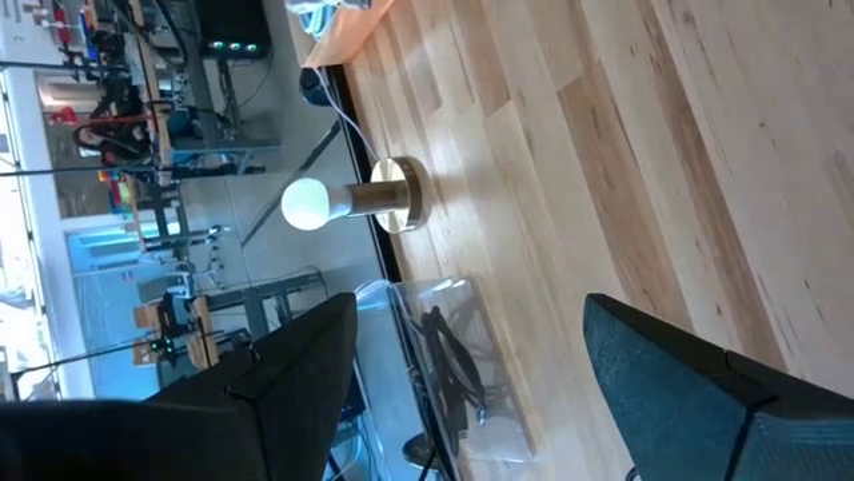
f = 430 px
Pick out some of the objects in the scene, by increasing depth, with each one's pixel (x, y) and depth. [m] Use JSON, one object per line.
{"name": "clear plastic bin", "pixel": [454, 362], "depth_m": 0.449}
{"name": "black cable", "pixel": [467, 385], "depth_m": 0.455}

